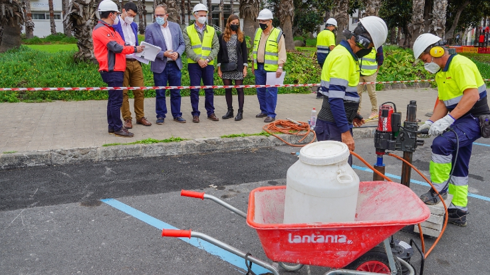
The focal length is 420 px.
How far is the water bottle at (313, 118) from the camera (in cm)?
735.5
